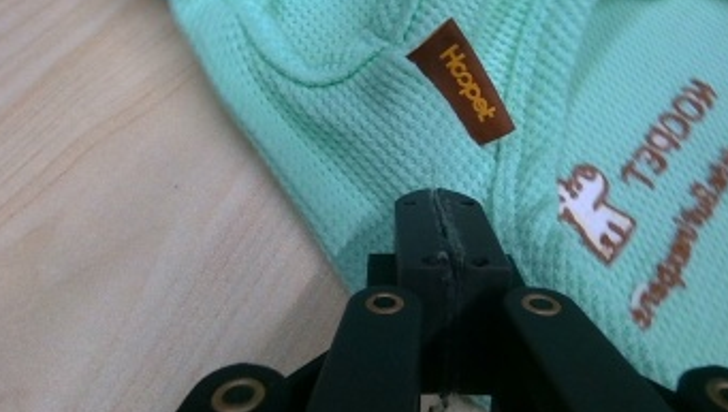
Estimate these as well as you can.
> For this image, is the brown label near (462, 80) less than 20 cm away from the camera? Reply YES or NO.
YES.
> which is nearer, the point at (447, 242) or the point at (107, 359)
point at (447, 242)
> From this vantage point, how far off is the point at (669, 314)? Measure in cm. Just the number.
9.1
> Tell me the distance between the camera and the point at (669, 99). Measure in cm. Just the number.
11.3
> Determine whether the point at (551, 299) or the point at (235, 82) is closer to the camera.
point at (551, 299)
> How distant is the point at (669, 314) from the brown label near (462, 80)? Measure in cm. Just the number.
6.5
